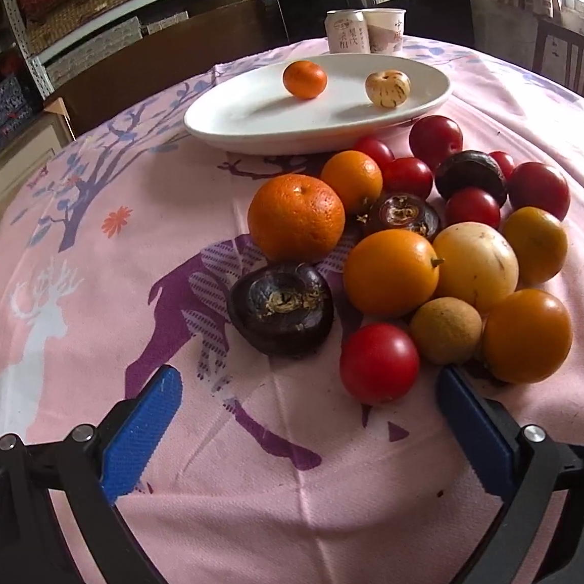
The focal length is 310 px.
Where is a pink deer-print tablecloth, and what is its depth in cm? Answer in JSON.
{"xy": [59, 231], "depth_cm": 23.8}
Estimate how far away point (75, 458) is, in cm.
5.1
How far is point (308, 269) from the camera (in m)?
0.135
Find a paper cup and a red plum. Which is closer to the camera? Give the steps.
Paper cup: pixel (386, 30), depth ≈ 35.0 cm
Red plum: pixel (379, 362), depth ≈ 9.7 cm
Depths: 9.7 < 35.0
Closer: red plum
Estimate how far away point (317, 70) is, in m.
0.262
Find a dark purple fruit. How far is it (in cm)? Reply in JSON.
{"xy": [282, 313], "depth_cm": 12.3}
